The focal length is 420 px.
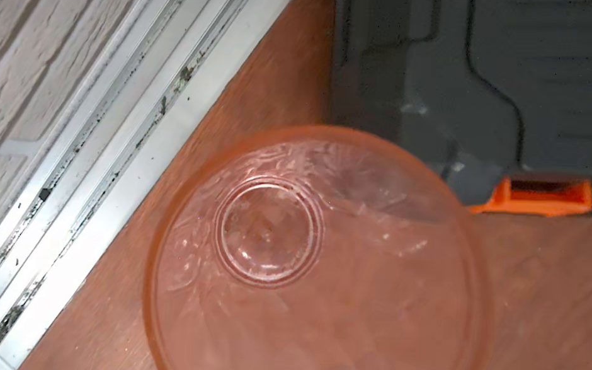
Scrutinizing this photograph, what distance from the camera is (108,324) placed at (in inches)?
9.31

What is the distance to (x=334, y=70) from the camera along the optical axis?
20.2cm

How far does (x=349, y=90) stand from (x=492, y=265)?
13.3 centimetres

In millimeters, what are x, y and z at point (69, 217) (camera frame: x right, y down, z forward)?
(-146, 19, 249)

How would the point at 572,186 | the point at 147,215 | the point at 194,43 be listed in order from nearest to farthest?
the point at 572,186 < the point at 147,215 < the point at 194,43

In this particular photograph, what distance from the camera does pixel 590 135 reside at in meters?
0.18

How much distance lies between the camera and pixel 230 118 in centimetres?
24.3

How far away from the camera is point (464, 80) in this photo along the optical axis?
6.96 inches

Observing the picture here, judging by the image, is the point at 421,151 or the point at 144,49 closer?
the point at 421,151

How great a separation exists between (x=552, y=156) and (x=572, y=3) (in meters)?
0.05

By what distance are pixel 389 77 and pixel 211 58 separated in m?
0.12

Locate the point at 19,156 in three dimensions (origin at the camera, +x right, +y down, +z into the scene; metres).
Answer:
(-0.179, -0.019, 0.244)

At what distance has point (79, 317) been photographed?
23.4 centimetres

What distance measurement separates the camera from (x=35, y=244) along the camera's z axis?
26.3 cm

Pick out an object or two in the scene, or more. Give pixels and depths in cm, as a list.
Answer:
- aluminium rail [92,144]: 26.8 cm

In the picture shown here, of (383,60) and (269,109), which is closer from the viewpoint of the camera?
(383,60)

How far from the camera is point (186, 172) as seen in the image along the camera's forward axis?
24.1 centimetres

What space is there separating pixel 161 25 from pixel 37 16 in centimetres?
10.2
